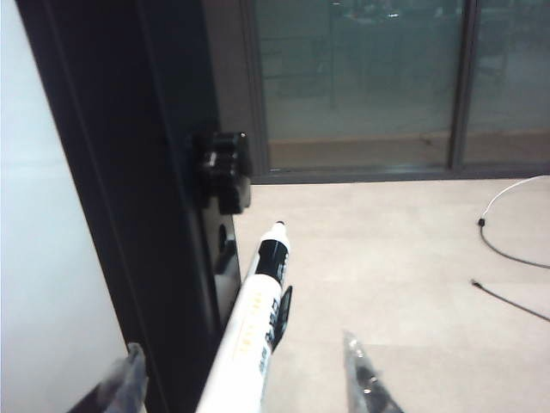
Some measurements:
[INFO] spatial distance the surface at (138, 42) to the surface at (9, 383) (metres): 0.50
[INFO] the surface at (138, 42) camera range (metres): 0.07
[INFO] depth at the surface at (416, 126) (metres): 2.12
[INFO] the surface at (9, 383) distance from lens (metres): 0.43
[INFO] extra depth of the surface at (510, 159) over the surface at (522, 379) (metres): 1.11
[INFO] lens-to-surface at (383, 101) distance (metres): 2.08
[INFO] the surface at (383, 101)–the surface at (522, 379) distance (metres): 1.45
